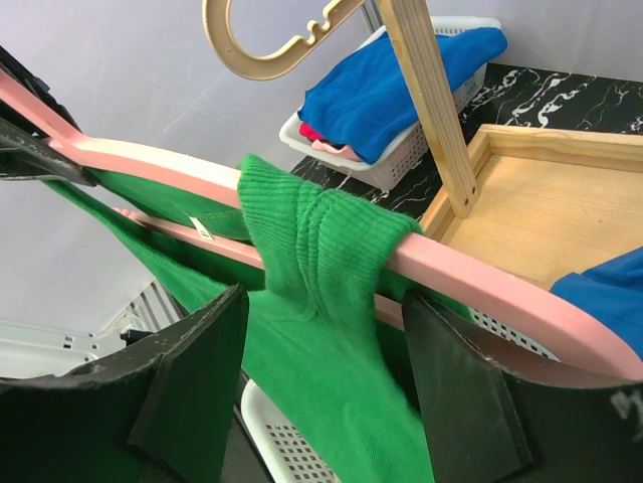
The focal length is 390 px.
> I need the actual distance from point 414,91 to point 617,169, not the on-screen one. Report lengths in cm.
29.4 cm
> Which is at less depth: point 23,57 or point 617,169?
point 617,169
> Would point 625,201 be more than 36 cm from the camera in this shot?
yes
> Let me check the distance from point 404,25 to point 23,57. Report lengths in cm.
55.6 cm
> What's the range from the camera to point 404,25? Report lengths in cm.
35.9 cm
